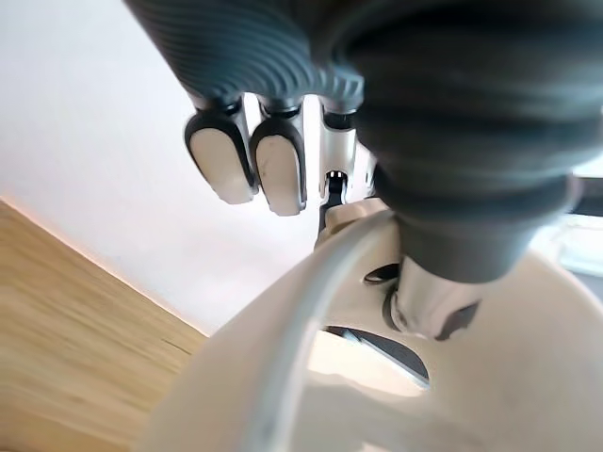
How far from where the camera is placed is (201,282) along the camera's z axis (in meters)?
0.15

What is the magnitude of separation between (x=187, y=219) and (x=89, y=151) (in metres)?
0.05

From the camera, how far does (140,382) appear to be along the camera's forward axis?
0.443ft

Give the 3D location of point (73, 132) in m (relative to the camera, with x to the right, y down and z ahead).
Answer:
(-0.090, -0.039, 0.108)

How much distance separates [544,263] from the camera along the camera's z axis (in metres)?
0.09

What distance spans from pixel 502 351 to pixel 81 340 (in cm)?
15.9

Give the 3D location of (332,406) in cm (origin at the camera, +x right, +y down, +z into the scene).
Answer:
(1.2, 9.0, 14.8)

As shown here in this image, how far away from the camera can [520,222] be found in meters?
0.06

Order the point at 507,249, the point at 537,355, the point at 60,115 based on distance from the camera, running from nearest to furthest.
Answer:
the point at 507,249
the point at 537,355
the point at 60,115

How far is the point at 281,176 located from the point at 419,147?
0.05 meters

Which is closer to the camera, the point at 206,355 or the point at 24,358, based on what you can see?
the point at 206,355

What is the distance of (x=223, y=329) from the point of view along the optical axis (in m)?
0.08

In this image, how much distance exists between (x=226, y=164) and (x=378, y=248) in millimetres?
56

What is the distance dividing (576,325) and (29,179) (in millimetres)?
187

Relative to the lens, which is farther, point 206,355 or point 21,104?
point 21,104

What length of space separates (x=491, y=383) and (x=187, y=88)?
12.6cm

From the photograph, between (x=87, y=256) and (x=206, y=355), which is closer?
(x=206, y=355)

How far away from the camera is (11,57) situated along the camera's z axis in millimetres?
95

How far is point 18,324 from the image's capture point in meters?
0.10

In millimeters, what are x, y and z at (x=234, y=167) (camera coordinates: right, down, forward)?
(-25, -22, 94)

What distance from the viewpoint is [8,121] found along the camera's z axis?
97mm

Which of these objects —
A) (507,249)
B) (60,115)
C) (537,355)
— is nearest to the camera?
(507,249)

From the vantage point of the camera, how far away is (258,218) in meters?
0.17
